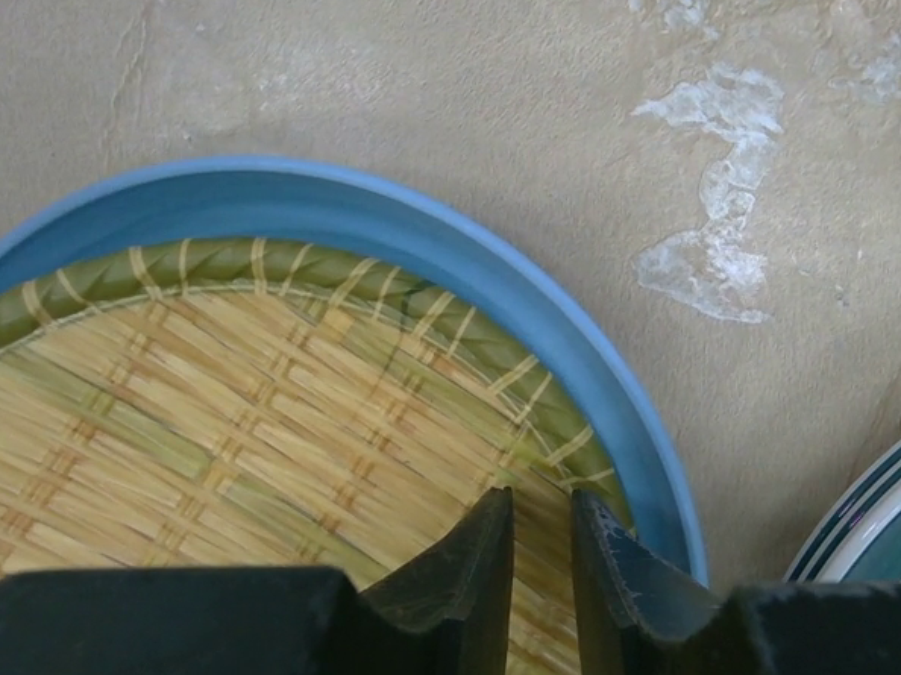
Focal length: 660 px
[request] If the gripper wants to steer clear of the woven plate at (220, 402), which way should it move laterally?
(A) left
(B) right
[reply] (B)
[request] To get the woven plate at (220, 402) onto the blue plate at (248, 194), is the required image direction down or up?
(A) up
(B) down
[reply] (A)
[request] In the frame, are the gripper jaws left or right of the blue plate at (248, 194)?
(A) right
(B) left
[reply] (A)
